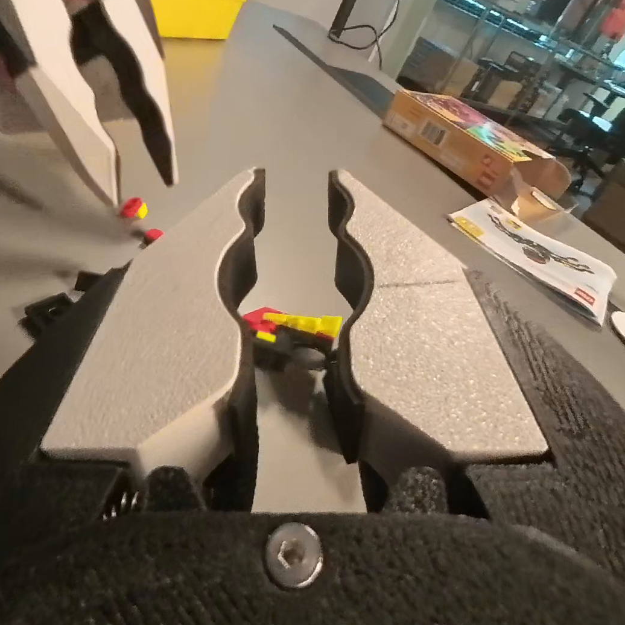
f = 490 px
Please tell me the depth of the cardboard box at column 452, row 134 as seen from the camera. Give it in centimetres. No need to be exact.
50 centimeters.
Does the surface at column 49, row 57 lie farther from the camera than the surface at column 494, row 421? Return a boolean.
True
How far does the camera sit from the surface at column 365, row 269 (centimetres)? No need to be exact.
10 centimeters.
Determine whether the surface at column 534, row 532 or the surface at column 548, row 61 is closer to the camera.
The surface at column 534, row 532.
